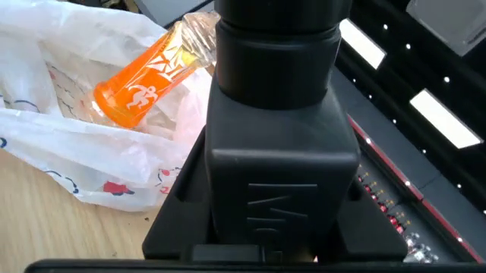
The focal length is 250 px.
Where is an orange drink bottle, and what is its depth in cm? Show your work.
Location: (144, 80)
Edge pixels: (147, 49), (176, 86)
Size in the image = √((176 - 147)² + (86 - 49)²) = 47 px
Real size ≈ 5.3 cm
Depth = focal length × real size / size in the image = 250 × 5.3 / 47 = 28.2 cm
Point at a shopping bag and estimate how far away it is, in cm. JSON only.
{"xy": [76, 167], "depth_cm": 19.0}
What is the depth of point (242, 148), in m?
0.060
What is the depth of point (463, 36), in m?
2.679
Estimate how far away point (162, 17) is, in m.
0.558
